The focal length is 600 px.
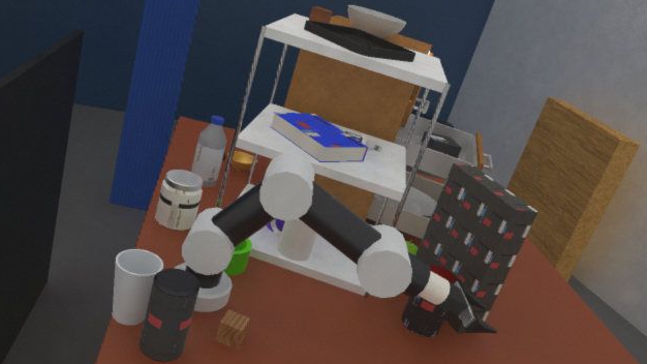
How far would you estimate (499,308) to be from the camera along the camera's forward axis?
1315 millimetres

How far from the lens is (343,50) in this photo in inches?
41.10

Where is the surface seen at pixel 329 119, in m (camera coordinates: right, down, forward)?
(0.012, -0.149, 1.423)

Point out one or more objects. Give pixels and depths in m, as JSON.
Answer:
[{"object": "jar", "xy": [179, 200], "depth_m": 1.162}, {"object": "cube", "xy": [233, 329], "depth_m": 0.915}, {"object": "tray", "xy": [360, 38], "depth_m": 1.223}, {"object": "bottle", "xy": [210, 152], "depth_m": 1.390}]

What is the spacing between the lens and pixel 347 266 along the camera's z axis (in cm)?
124.3

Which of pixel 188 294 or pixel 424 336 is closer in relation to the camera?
pixel 188 294

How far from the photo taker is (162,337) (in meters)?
0.83

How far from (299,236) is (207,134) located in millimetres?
375

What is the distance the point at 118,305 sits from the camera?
0.88 meters

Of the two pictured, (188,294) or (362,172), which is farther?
(362,172)

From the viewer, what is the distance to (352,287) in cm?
118.8

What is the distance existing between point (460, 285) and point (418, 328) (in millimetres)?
137

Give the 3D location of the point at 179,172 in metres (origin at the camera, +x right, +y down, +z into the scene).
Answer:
(-0.295, -0.020, 1.202)

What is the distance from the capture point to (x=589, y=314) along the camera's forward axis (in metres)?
1.42

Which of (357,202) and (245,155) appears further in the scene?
(245,155)

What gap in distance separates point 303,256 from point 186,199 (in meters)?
0.26

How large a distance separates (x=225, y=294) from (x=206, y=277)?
1.82 inches

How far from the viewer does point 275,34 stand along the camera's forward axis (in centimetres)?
104.0
